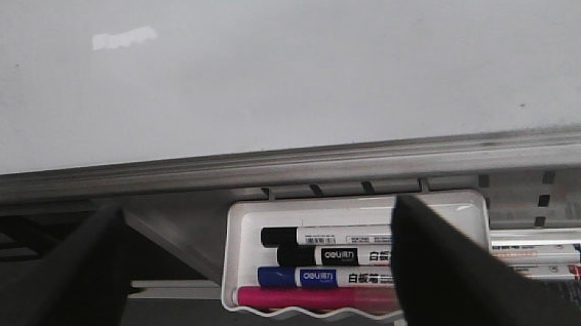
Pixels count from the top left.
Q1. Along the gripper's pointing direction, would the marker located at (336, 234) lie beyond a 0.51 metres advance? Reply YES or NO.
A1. NO

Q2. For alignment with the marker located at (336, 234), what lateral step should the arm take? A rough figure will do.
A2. Just about 0.07 metres right.

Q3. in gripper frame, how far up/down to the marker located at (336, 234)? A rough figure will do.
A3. The gripper should go 0.17 metres down.

